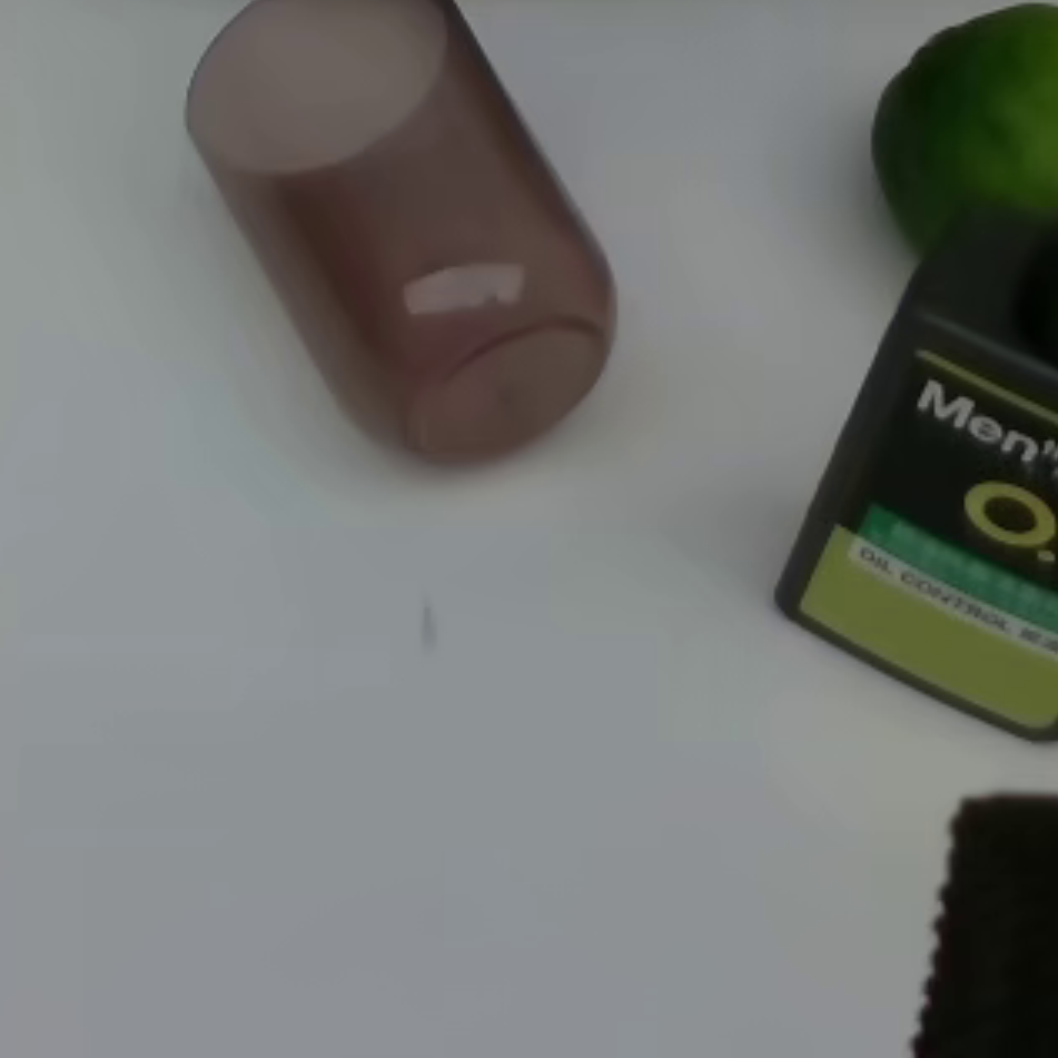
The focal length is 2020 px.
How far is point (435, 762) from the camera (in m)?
0.403
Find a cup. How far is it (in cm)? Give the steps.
Location: (405, 258)
Edge pixels: (284, 286), (531, 140)
Apparent size = √((531 − 284)² + (286 − 140)²) = 287 px
Real size ≈ 6.1 cm
Depth = focal length × real size ÷ apparent size = 2020 × 6.1 ÷ 287 = 42.9 cm
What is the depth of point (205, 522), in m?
0.435
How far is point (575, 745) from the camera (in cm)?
40.6
